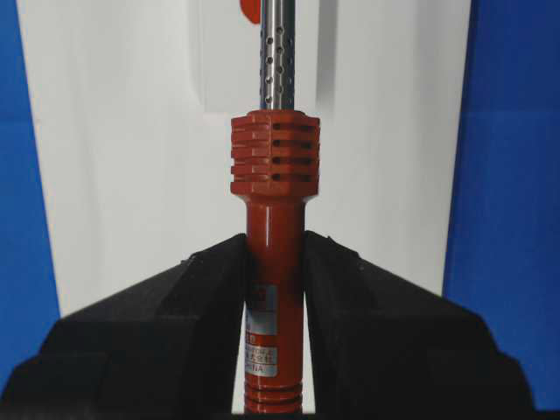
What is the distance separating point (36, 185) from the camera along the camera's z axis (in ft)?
0.992

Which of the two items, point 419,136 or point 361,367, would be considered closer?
point 361,367

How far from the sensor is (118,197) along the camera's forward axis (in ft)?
1.019

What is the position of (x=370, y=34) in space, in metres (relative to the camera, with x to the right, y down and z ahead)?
(0.048, -0.094, 0.291)

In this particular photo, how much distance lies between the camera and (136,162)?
305 mm

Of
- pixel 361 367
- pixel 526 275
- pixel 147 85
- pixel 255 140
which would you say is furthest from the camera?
pixel 526 275

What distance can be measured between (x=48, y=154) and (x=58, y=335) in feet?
0.784

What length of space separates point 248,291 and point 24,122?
7.61 inches

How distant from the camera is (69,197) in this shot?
306mm

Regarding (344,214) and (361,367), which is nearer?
(361,367)

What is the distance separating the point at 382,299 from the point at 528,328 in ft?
1.085

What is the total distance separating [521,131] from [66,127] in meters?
0.250

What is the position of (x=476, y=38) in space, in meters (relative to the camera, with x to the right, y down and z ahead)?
(0.106, -0.095, 0.300)

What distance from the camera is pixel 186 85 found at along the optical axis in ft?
0.962

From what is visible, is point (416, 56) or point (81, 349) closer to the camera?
point (81, 349)

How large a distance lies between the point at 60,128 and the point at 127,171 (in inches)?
1.57

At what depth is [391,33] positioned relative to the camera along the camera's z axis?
0.957ft

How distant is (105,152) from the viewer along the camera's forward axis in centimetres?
30.1

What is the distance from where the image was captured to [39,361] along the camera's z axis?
7.4 cm

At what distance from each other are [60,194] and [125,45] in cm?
8.7

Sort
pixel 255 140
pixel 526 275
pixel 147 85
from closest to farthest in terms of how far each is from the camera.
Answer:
pixel 255 140 < pixel 147 85 < pixel 526 275

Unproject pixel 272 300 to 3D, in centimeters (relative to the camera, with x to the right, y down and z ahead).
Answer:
(-0.1, 2.2, 15.4)

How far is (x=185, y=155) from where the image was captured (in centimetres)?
30.7
